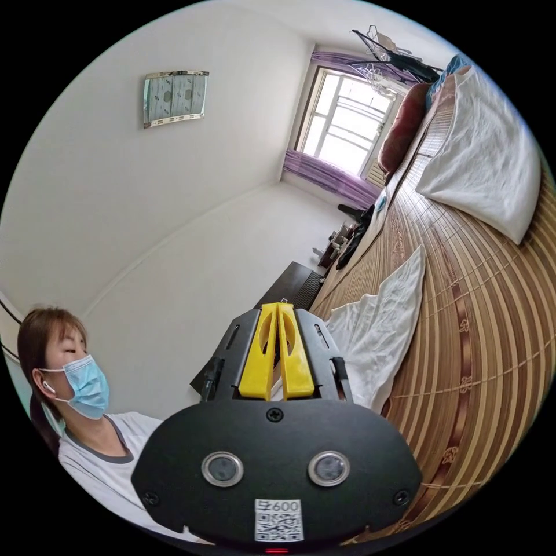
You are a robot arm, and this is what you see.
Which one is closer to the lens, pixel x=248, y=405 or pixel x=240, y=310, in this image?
pixel x=248, y=405

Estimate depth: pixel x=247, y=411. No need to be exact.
4 cm

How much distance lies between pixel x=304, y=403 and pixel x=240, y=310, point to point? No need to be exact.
209 cm

